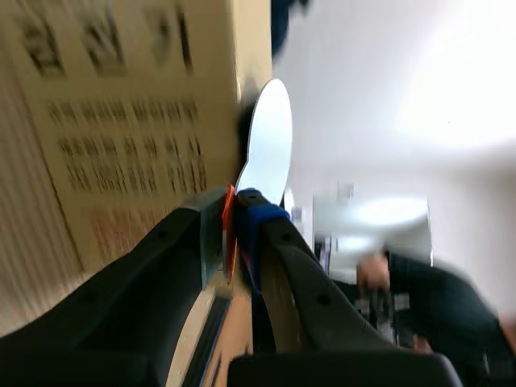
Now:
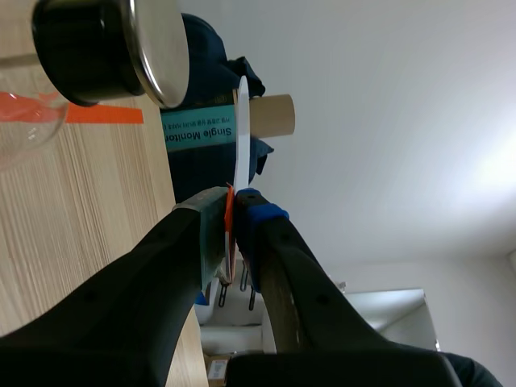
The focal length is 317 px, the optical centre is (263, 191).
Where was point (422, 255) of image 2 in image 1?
[434, 167]
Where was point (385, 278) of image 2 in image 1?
[394, 186]
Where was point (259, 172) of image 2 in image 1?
[305, 7]
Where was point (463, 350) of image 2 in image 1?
[454, 256]
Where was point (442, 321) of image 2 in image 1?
[440, 229]
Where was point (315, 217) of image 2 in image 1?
[338, 110]
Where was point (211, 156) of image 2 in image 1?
out of view
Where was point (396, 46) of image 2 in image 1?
out of view
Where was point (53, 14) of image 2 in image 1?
out of view
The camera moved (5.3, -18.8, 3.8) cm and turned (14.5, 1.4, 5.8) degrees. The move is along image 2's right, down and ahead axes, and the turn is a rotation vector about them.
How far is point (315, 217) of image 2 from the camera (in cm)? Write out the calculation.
Match in image 1: (338, 110)
Lens distortion: small
With the camera's turn undone = (338, 110) rotated by (-14.5, -1.4, -5.8) degrees = (323, 186)
Parallax in y = 186 - 217 = -31 px
Pixels from centre = 186 - 191 = -5 px
Depth = (focal length * move down - pixels from centre * move ahead) / parallax = (317 * (-18.8) - (-5) * 3.8) / (-31) = (-5959.6 - (-19)) / (-31) = -5940.6 / (-31) = 191.6 cm
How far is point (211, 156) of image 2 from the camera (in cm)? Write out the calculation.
Match in image 1: out of view, so can't triangulate
Depth by eye ≈ 55.5 cm
